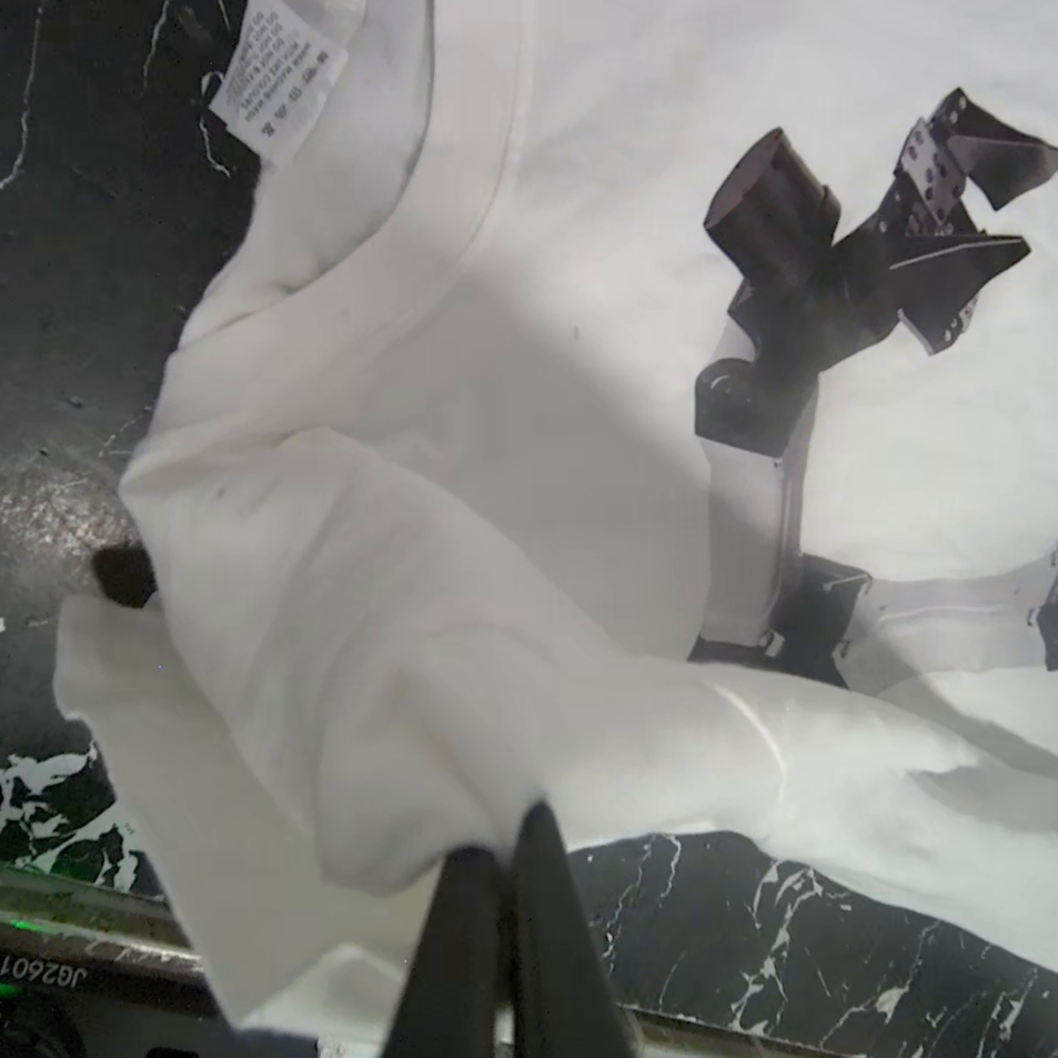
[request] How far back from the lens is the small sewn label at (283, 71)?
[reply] Roughly 18.3 cm from the viewpoint.
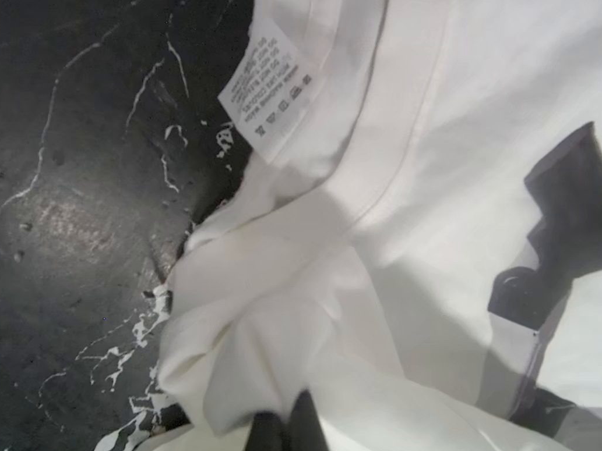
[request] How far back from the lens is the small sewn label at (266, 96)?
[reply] Roughly 13.8 cm from the viewpoint.
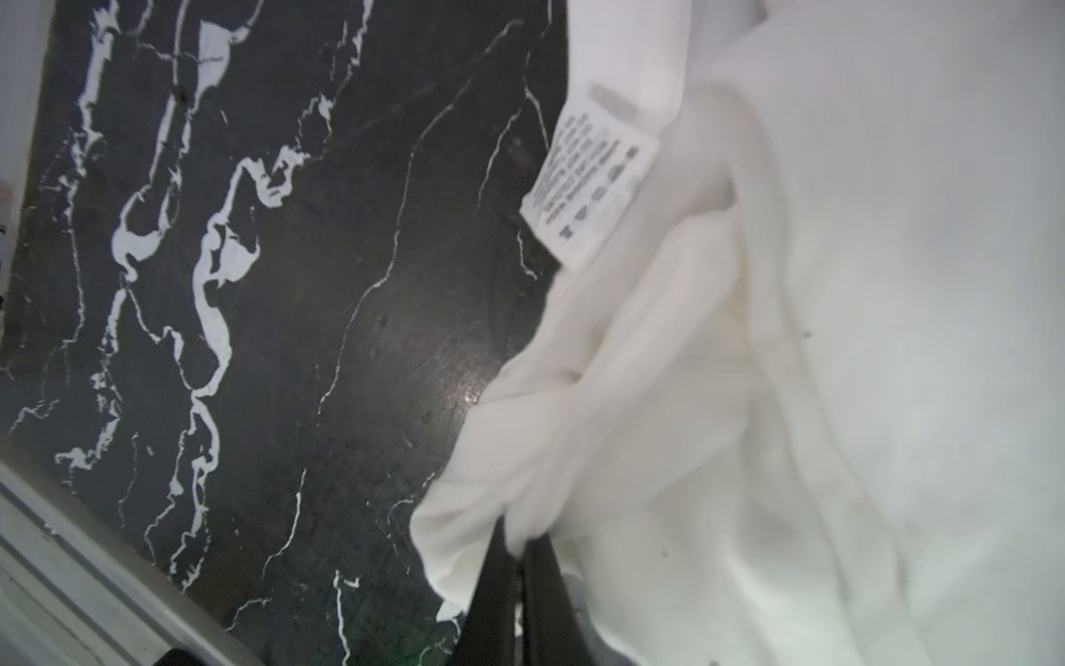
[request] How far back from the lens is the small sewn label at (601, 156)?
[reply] Roughly 9.3 cm from the viewpoint.
